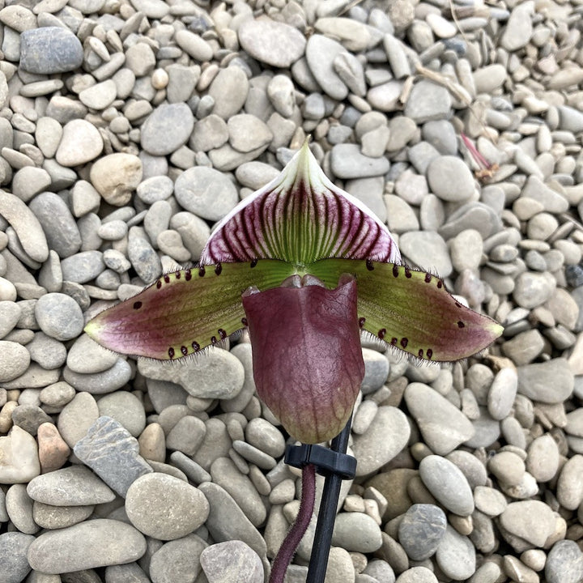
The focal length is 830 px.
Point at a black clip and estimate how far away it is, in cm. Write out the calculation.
Pixel: (321, 460)
Edge pixels: (285, 452), (355, 469)
Span in pixels = √((355 - 285)² + (469 - 452)²) = 72 px
Actual span ≈ 1.7 cm
Depth = focal length · actual span / span in pixels = 830 · 1.7 / 72 = 19.6 cm
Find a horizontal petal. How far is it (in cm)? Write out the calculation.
Pixel: (184, 310)
Edge pixels: (96, 341), (292, 270)
Span in pixels = √((292 - 96)² + (341 - 270)²) = 208 px
Actual span ≈ 4.9 cm
Depth = focal length · actual span / span in pixels = 830 · 4.9 / 208 = 19.6 cm
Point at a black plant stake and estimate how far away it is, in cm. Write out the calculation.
Pixel: (329, 497)
Edge pixels: (310, 581), (351, 418)
Span in pixels = √((351 - 310)² + (581 - 418)²) = 168 px
Actual span ≈ 4.0 cm
Depth = focal length · actual span / span in pixels = 830 · 4.0 / 168 = 19.8 cm
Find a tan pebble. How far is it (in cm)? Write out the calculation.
Pixel: (51, 448)
Edge pixels: (48, 423), (54, 470)
Span in pixels = √((54 - 48)² + (470 - 423)²) = 47 px
Actual span ≈ 1.3 cm
Depth = focal length · actual span / span in pixels = 830 · 1.3 / 47 = 23.0 cm
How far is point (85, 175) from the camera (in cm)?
26.6
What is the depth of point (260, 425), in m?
0.236
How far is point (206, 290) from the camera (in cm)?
19.7
